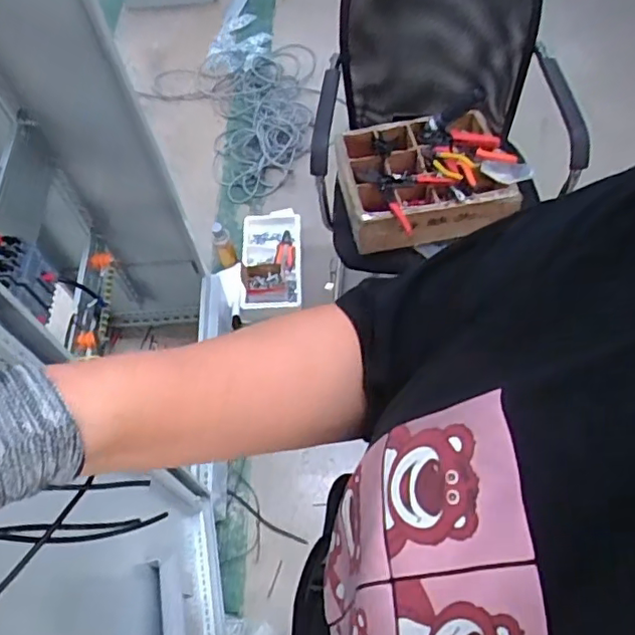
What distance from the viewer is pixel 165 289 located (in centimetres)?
152.9

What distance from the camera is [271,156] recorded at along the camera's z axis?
1860 millimetres

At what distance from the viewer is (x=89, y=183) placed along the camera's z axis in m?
1.181

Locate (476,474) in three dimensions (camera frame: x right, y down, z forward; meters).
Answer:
(0.064, 0.063, 0.232)

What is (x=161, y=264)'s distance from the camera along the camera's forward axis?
1451 millimetres

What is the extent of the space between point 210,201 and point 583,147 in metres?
1.077

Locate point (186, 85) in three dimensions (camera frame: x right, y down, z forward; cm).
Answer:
(-46.4, -82.0, 205.4)

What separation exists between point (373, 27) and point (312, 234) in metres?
0.725

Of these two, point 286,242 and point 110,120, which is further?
point 286,242

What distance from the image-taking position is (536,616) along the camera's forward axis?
0.649 ft

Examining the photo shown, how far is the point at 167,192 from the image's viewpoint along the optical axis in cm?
124.9

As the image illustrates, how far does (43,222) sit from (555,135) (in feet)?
4.900

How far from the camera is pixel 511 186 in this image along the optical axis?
3.767 feet

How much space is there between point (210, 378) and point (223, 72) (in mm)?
2042

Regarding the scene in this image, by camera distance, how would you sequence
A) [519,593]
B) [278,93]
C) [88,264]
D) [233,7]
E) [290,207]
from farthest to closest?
[233,7]
[278,93]
[290,207]
[88,264]
[519,593]

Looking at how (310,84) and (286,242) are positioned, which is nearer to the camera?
(286,242)

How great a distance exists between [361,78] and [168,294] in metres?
0.735

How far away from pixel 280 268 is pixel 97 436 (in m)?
1.376

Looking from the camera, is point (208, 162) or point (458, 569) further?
point (208, 162)

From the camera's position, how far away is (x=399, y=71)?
4.015 feet

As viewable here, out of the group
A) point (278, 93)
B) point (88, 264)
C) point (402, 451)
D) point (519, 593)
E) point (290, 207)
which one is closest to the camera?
point (519, 593)

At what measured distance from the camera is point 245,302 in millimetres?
1560

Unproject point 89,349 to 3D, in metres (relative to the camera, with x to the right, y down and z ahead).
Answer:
(-0.465, 0.065, 1.185)
